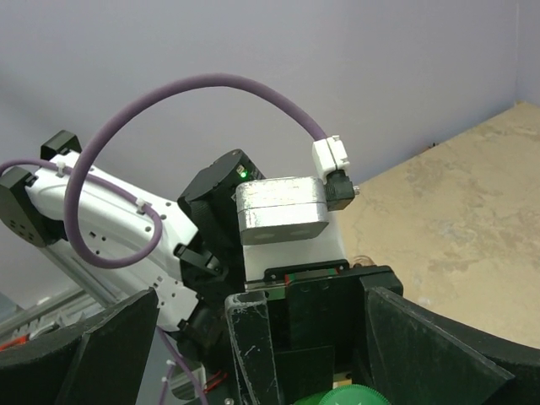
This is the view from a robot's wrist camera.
1. Which is farther away in this picture, the spot at pixel (x=469, y=252) or the spot at pixel (x=396, y=326)?
The spot at pixel (x=469, y=252)
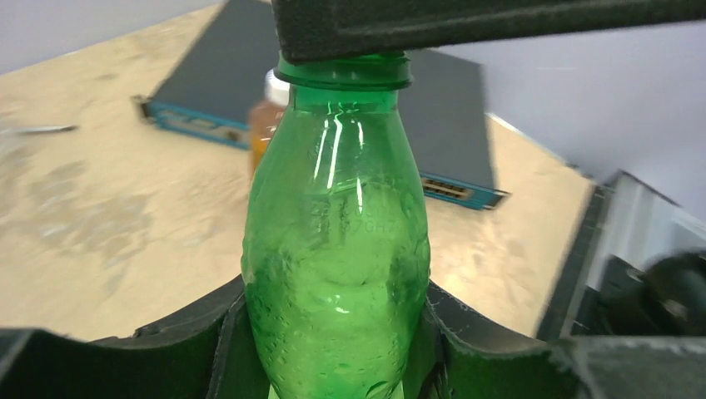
2. Which is farther away in this picture, the spot at pixel (x=574, y=283) or the spot at pixel (x=681, y=168)?
The spot at pixel (x=681, y=168)
